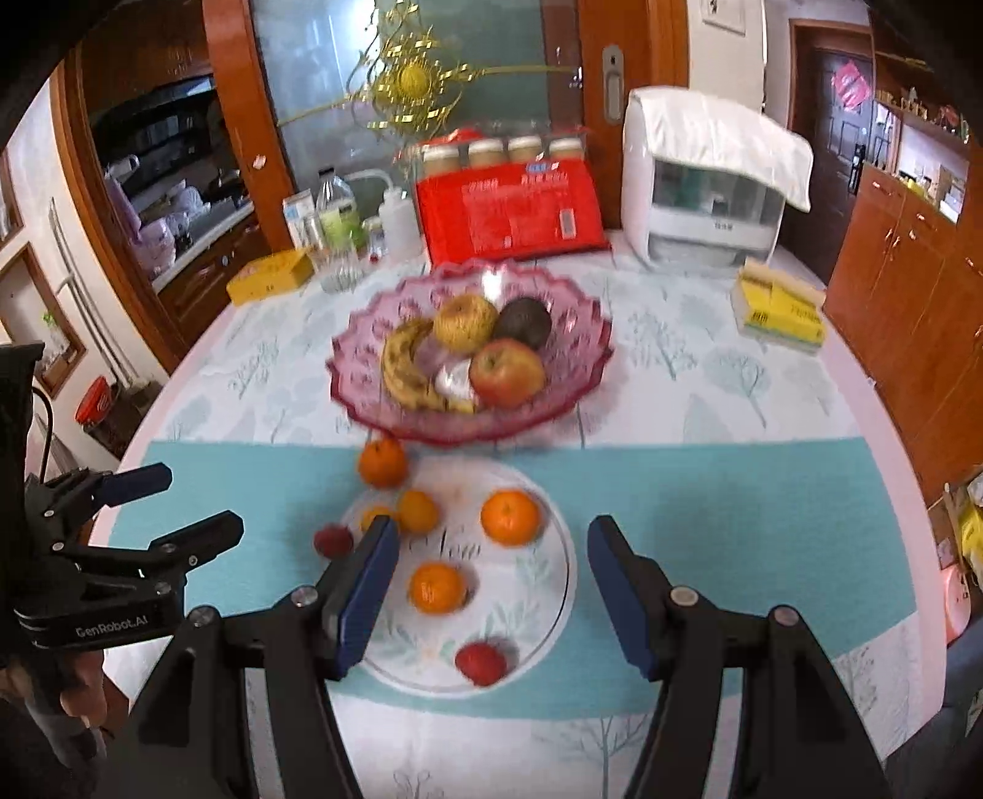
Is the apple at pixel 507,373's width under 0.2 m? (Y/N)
Y.
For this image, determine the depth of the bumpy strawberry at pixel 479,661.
About 0.207 m.
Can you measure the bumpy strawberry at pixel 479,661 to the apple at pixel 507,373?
About 0.228 m.
